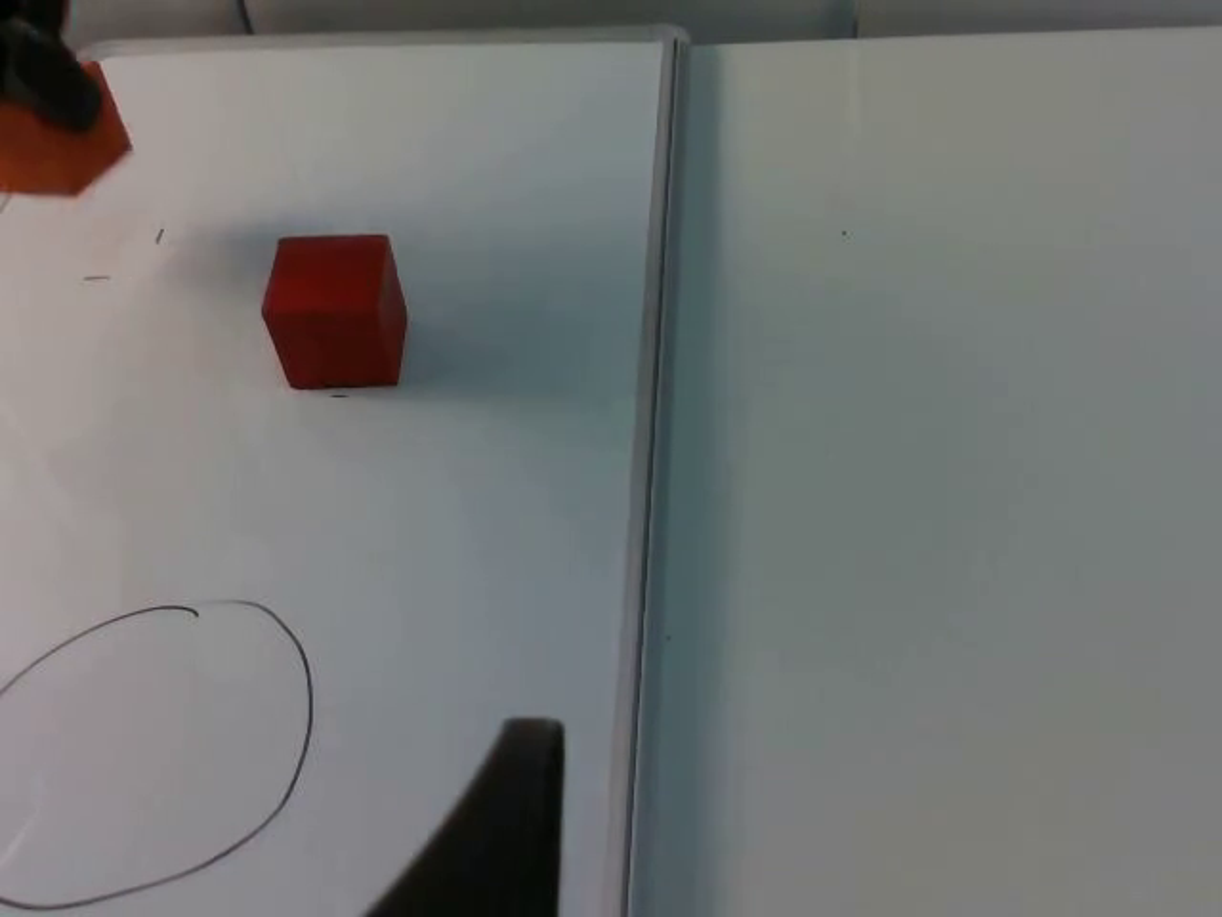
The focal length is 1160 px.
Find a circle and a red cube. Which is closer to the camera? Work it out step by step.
Circle: pixel (155, 755), depth ≈ 42.7 cm
Red cube: pixel (335, 312), depth ≈ 50.3 cm
Depths: 42.7 < 50.3
Closer: circle
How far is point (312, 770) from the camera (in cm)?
41.8
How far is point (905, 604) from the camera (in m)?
0.45
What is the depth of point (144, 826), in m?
0.41
